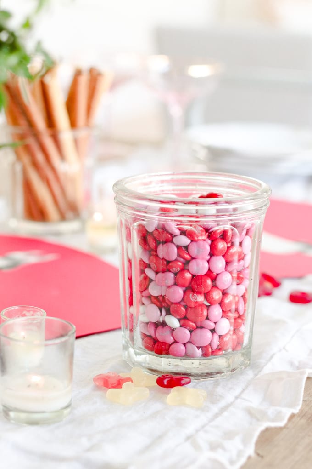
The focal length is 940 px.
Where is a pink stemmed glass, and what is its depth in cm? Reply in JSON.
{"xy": [179, 88], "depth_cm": 113.8}
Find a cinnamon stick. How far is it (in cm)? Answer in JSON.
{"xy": [65, 139], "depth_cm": 93.1}
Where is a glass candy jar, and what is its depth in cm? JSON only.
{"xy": [189, 270], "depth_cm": 61.9}
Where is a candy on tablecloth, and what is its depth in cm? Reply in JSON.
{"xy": [127, 394], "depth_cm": 61.0}
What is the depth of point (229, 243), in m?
0.626
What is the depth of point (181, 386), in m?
0.625
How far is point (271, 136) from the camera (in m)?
1.215
